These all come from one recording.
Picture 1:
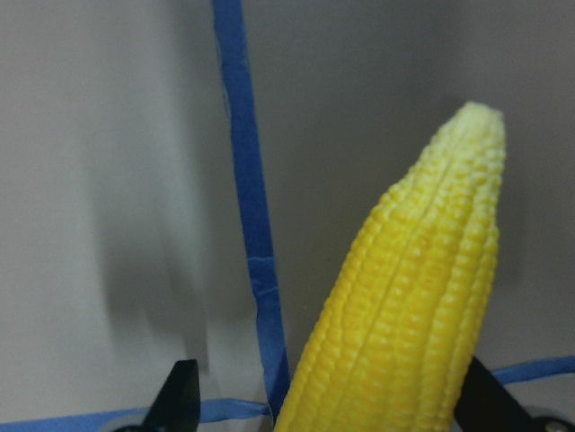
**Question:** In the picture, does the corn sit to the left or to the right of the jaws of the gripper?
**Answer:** right

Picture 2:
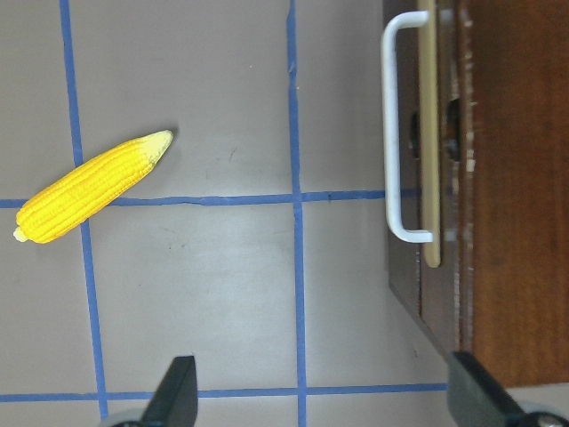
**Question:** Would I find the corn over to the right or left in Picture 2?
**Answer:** left

